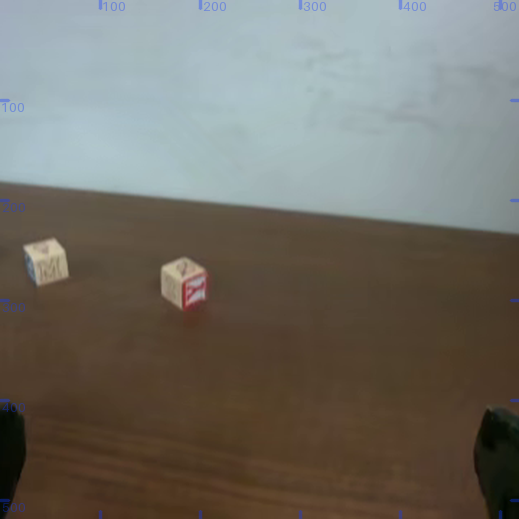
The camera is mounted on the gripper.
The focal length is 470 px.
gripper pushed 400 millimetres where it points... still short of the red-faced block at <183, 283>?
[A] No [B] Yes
[A] No
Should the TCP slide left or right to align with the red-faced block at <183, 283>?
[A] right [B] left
[B] left
